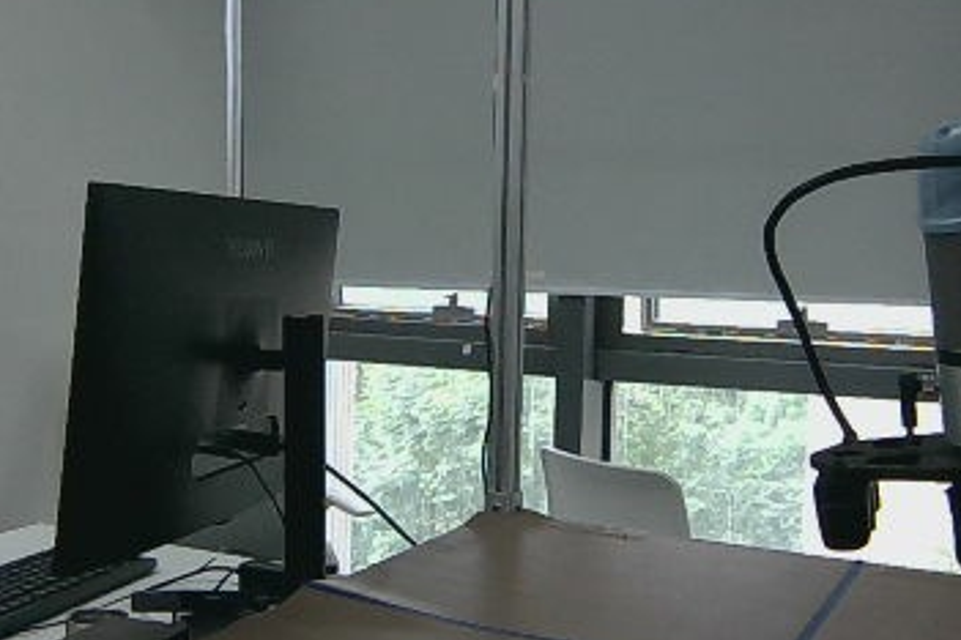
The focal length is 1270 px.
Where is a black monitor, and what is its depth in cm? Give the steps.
Pixel: (195, 428)
Endpoints: (190, 539), (211, 195)
Size in pixels = sqrt((211 - 190)**2 + (539 - 195)**2) = 345 px
Physical size ~ 31.9 cm
Depth = focal length * physical size / size in pixels = 1270 * 31.9 / 345 = 117.4 cm
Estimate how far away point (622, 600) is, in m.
1.09
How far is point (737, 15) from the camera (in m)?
2.57
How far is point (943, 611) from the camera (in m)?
1.10
